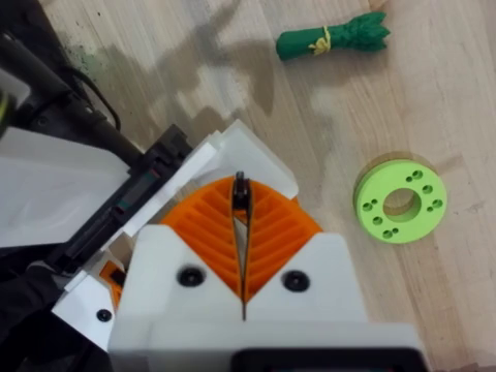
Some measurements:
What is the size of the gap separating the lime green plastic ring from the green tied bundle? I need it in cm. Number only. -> 10.7
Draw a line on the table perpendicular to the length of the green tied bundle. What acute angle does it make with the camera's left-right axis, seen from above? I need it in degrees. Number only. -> 76
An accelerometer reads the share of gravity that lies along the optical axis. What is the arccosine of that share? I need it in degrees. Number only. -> 19
